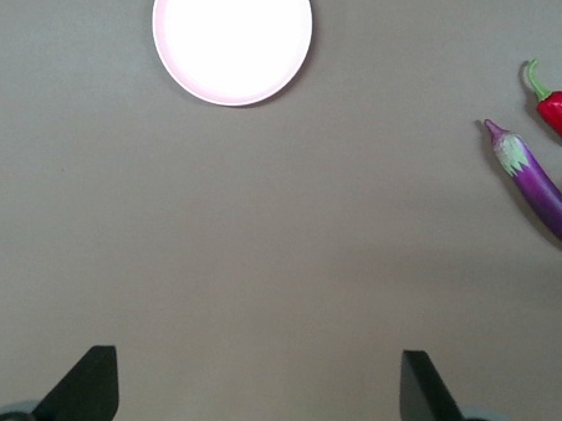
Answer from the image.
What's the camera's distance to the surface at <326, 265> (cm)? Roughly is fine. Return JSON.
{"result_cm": 67}
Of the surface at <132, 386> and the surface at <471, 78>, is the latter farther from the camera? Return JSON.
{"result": false}
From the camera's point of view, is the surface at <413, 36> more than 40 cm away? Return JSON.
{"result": true}
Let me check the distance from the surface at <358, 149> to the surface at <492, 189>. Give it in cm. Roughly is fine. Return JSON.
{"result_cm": 19}
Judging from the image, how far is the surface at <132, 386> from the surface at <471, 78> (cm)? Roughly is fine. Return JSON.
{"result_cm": 64}
